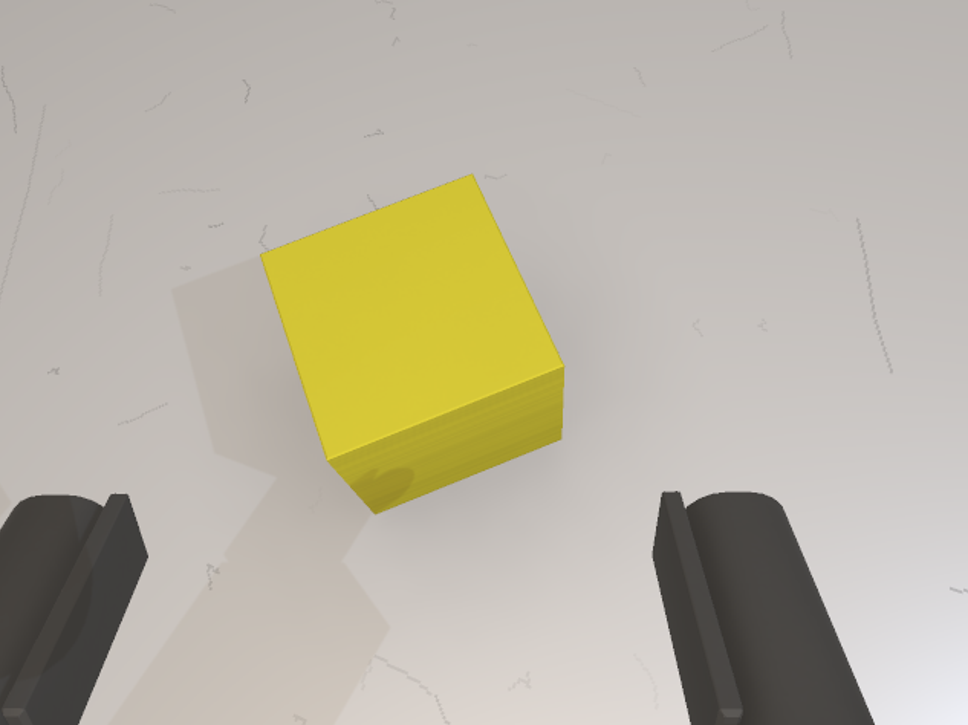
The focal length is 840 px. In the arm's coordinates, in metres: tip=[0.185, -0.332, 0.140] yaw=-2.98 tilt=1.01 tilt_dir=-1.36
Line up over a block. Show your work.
Block: pixel (418, 344)
Going straight down, the gripper lands at: (462, 603)
Error right in the image ≈ -0.004 m
Error up in the image ≈ 0.039 m
Image right, in the arm's axes = (cos(yaw), sin(yaw)) = (cos(-2.98), sin(-2.98)) = (-0.987, -0.161)
Image up, in the arm's axes = (-sin(yaw), cos(yaw)) = (0.161, -0.987)
Move = error right · image right + error up · image up = -0.004 · (-0.987, -0.161) + 0.039 · (0.161, -0.987) = (0.010, -0.038) m
Goal = tip + move = (0.185, -0.332) + (0.010, -0.038) = (0.195, -0.370) m
Length of the move = √(0.010² + (-0.038)²) = 0.039 m
Already lined up (within 0.02 m)? 0.039 ≥ 0.02, so no
